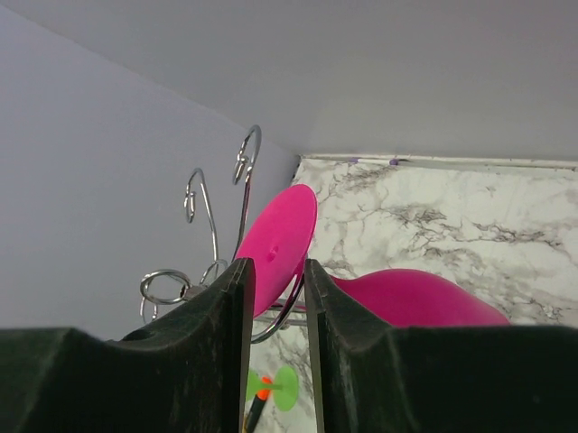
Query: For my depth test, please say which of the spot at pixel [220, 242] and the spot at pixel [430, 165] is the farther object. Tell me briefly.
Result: It would be the spot at pixel [220, 242].
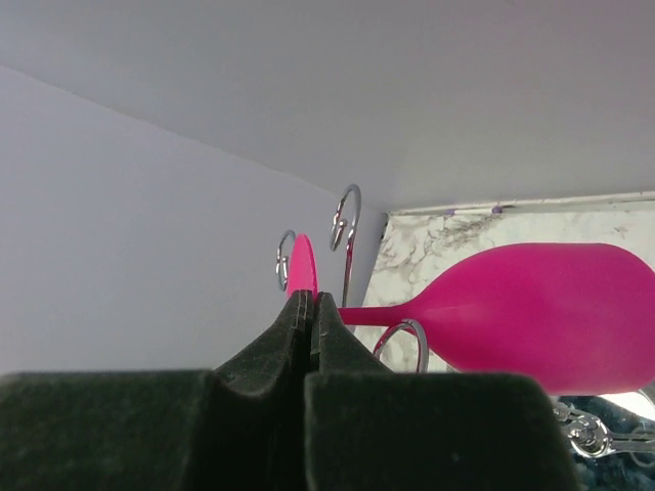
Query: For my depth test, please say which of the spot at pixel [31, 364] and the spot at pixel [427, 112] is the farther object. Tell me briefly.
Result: It would be the spot at pixel [31, 364].
